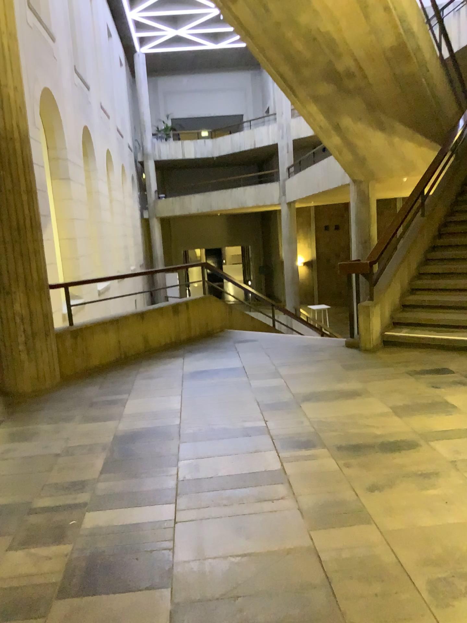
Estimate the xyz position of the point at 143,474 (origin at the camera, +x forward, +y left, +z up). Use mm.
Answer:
(2910, 500, -954)

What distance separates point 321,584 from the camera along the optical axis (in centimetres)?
195

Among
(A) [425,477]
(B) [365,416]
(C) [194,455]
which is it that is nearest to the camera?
(A) [425,477]

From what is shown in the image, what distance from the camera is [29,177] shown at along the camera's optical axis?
177 inches

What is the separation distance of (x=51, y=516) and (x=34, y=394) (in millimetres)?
2285

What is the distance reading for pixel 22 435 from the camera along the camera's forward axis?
11.9ft

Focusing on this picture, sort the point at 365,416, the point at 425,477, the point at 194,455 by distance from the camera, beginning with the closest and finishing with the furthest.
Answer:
the point at 425,477, the point at 194,455, the point at 365,416

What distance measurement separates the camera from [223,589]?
77.9 inches

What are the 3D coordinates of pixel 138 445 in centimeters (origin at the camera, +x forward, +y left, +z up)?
(331, 60, -90)

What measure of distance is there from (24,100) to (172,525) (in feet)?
12.6

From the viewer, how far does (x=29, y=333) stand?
4.62 metres

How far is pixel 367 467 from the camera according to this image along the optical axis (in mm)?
2838

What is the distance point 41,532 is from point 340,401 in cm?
226

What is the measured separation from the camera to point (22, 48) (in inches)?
180

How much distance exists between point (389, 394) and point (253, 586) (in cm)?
230

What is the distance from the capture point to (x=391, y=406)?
3695 millimetres

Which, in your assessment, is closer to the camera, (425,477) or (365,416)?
(425,477)

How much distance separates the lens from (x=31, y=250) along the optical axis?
455 centimetres

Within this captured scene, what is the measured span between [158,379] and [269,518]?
8.13 feet

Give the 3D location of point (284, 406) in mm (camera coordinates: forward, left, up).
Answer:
(3838, -386, -754)

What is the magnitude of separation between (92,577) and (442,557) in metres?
1.40

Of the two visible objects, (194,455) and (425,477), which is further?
(194,455)
